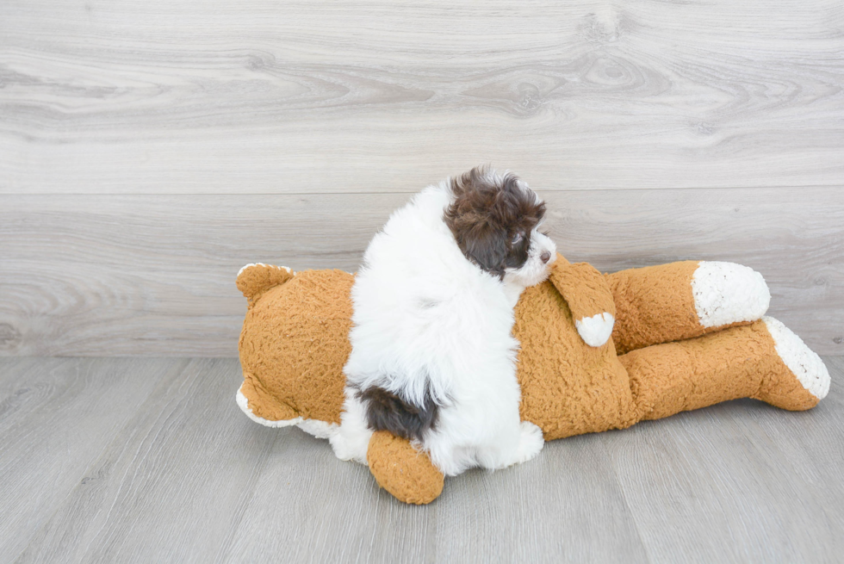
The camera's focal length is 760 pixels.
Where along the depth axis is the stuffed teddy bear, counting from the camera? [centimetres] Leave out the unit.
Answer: 74.6
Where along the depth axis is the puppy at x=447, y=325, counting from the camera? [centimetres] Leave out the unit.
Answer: 67.9
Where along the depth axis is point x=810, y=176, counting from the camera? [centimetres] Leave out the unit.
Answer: 86.3
